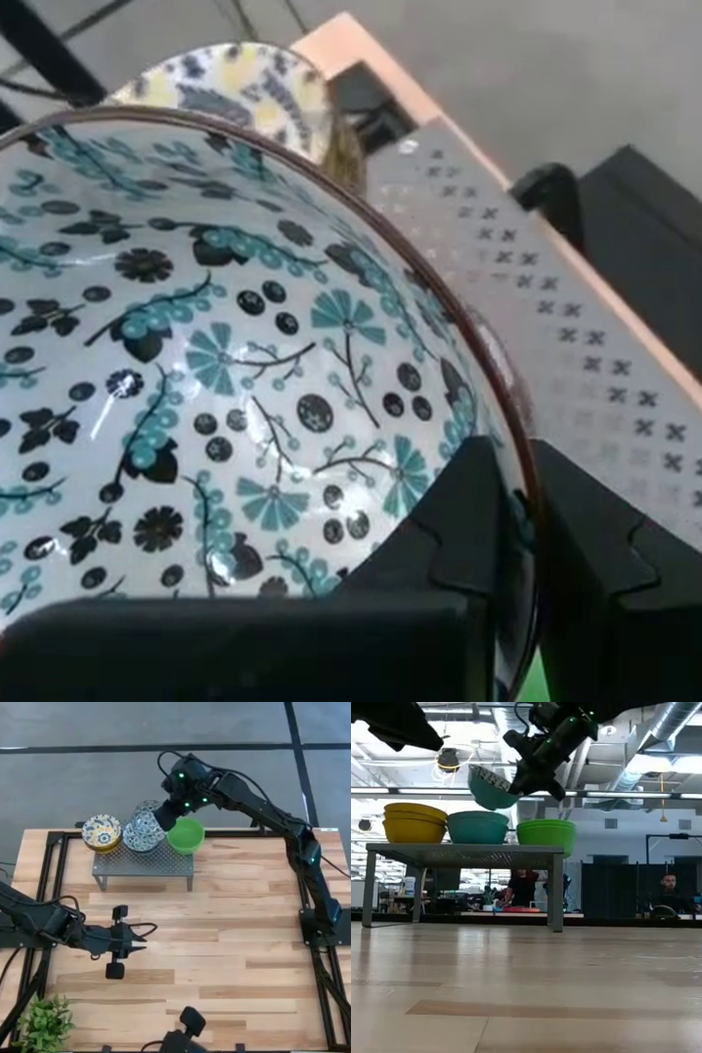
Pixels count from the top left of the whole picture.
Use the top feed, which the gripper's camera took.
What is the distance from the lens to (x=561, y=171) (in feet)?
1.34

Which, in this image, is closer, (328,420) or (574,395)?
(328,420)

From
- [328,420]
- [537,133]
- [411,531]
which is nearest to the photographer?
[411,531]

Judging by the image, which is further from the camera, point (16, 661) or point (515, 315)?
point (515, 315)

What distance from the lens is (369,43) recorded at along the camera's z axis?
1.949ft

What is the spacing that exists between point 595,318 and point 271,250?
0.16 meters

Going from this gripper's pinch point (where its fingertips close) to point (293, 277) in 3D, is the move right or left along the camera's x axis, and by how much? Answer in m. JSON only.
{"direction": "left", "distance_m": 0.038}

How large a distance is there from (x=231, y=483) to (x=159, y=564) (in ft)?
0.08

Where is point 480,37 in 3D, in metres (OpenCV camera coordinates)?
(0.380, -0.913, 1.806)

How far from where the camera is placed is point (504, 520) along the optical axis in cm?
8.6

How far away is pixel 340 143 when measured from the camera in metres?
0.24

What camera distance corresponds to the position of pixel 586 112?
1.54 metres

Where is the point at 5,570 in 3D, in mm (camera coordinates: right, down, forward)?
(-72, 46, 144)

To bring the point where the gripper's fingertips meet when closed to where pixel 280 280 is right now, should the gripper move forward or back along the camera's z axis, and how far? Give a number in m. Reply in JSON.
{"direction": "forward", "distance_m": 0.028}

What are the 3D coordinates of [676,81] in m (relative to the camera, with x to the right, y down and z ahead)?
(0.810, -0.678, 1.475)

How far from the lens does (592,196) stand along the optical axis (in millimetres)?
872

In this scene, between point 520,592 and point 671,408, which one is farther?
point 671,408

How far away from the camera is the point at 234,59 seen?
27.4cm

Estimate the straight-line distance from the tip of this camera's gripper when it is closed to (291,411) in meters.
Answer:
0.06

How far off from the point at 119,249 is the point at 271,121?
5.99 inches

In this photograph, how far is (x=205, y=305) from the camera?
145mm

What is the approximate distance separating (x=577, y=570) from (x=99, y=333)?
0.12 metres

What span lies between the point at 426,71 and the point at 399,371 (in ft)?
6.24

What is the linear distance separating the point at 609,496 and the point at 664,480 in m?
0.15

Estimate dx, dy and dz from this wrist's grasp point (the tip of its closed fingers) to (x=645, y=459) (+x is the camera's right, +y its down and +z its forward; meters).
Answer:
(0.076, 0.018, 0.103)

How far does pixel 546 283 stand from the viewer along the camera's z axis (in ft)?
0.85

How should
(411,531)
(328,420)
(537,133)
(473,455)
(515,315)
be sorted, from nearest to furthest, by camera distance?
1. (411,531)
2. (473,455)
3. (328,420)
4. (515,315)
5. (537,133)
